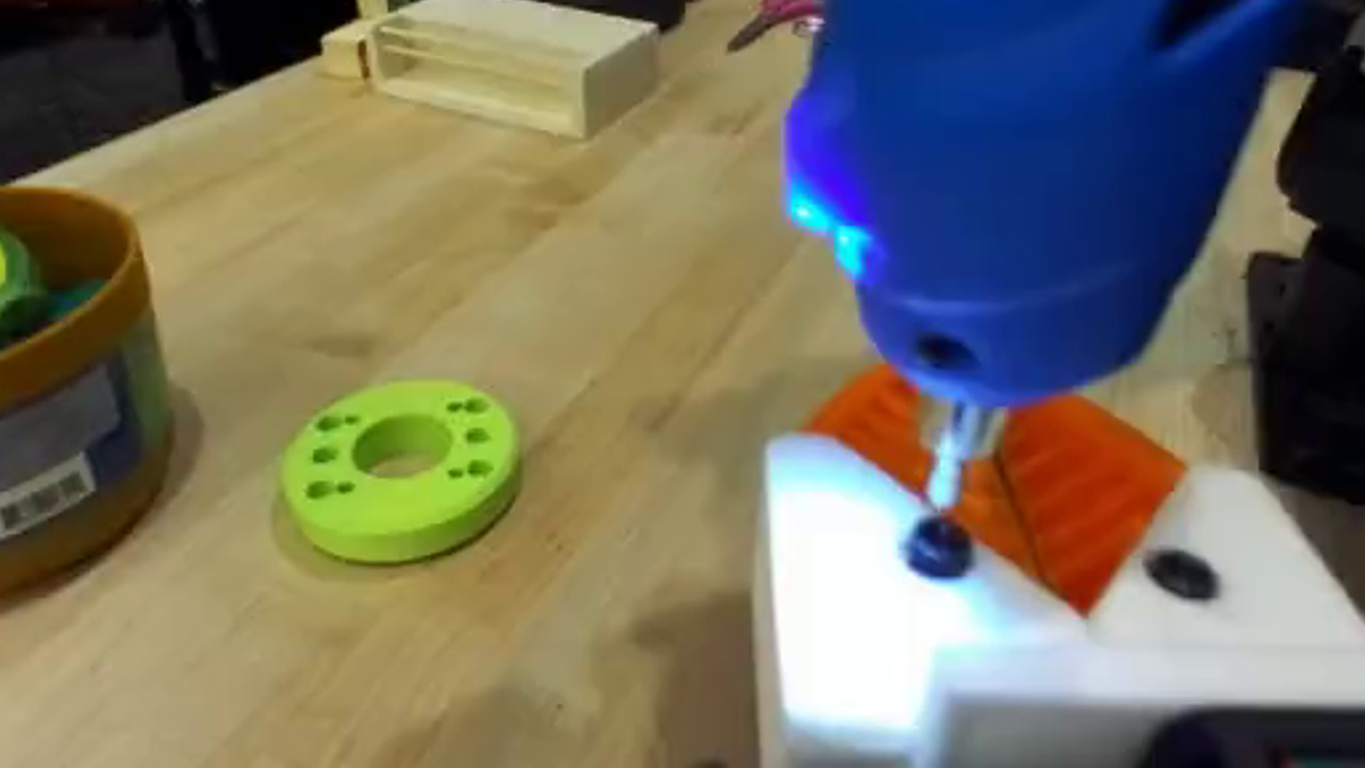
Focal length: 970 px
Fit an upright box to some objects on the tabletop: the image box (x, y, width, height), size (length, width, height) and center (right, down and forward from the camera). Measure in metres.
lime green plastic ring: [281, 380, 237, 183]; [0.083, 0.080, 0.021]; [-0.108, 0.036, 0.386] m

